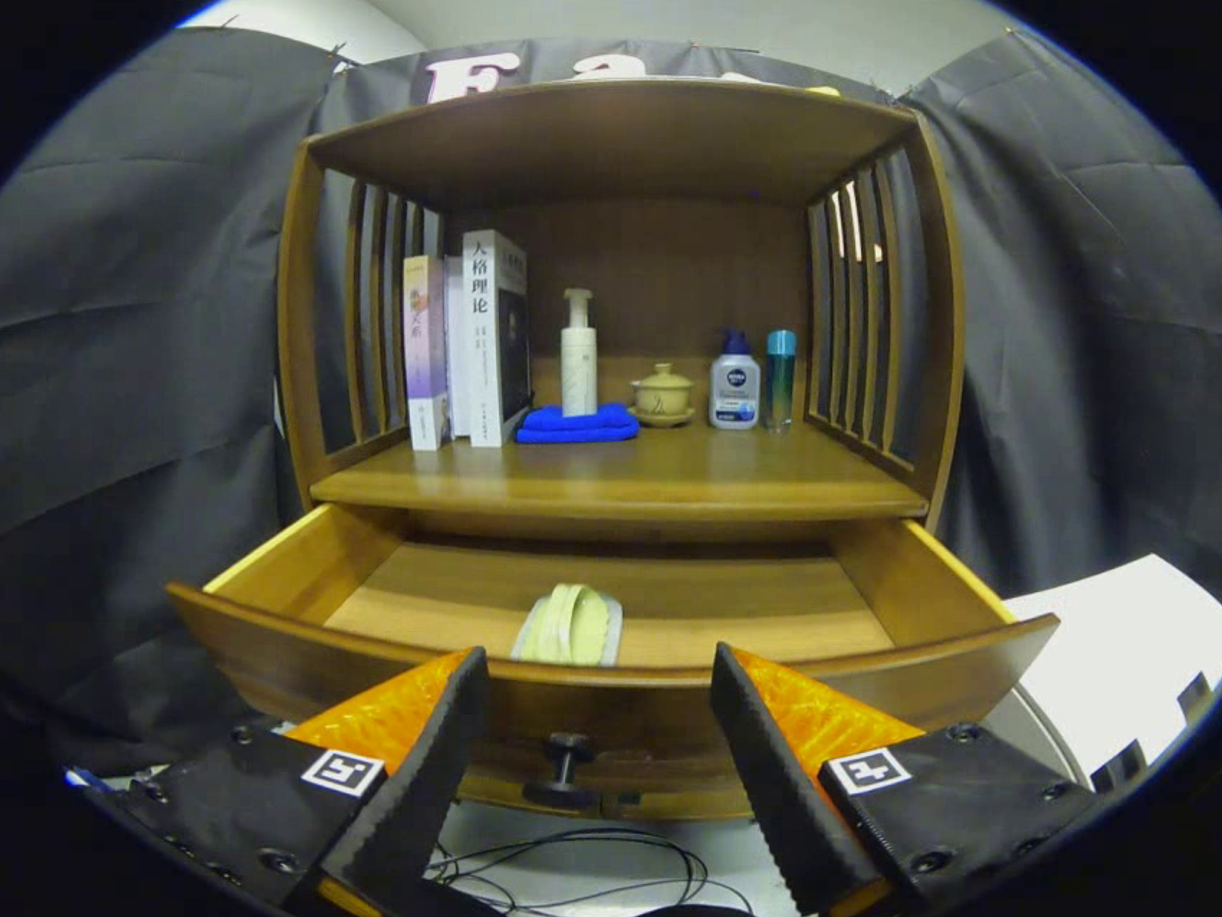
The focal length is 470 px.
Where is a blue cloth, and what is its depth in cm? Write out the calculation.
Position in the image: (607, 426)
Opposite edges: (520, 426), (636, 421)
Apparent span = sqrt((636 - 520)^2 + (426 - 421)^2) = 116 px
True span: about 12.9 cm
Depth = focal length * true span / apparent span = 470 * 12.9 / 116 = 52.3 cm
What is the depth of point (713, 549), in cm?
48.9
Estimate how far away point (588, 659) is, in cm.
30.6
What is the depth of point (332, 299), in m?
0.748
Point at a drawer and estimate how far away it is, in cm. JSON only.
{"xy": [371, 591], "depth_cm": 39.8}
